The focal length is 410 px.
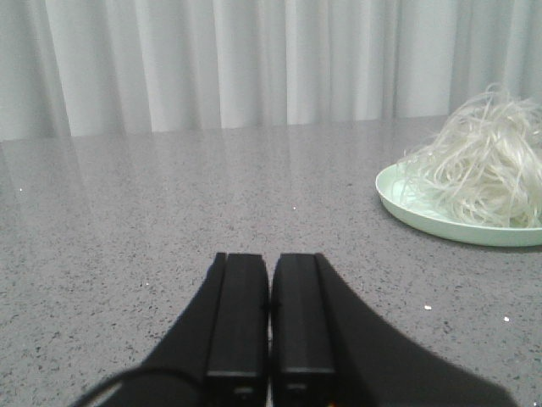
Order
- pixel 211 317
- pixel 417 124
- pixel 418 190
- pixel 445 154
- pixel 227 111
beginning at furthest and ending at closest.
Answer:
pixel 227 111, pixel 417 124, pixel 418 190, pixel 445 154, pixel 211 317

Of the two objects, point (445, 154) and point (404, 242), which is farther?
point (445, 154)

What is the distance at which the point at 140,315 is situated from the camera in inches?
10.76

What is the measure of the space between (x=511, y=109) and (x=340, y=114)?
0.467 meters

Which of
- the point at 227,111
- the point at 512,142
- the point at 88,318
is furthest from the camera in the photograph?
the point at 227,111

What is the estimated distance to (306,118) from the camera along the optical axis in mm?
797

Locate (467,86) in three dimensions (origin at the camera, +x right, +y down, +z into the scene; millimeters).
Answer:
(377, -189, 804)

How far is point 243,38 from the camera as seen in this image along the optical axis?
75.1 centimetres

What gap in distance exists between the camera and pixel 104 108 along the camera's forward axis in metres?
0.797

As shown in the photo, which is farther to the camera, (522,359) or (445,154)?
(445,154)

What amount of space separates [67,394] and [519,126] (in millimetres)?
372

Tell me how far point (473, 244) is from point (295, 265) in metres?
0.272

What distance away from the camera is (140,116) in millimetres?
800

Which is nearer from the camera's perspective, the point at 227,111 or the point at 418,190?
the point at 418,190

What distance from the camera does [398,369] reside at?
6.6cm

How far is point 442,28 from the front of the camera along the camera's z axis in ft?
2.437

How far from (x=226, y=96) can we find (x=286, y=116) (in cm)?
12.1

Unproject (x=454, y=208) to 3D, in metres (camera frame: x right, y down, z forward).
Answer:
(0.155, 0.020, 0.354)

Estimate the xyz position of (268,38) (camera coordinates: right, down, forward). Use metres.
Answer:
(-0.005, -0.266, 0.759)

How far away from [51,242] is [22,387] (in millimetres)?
180

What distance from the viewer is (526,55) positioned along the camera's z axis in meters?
0.773

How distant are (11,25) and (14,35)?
0.052 ft

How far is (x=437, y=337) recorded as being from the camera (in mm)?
239
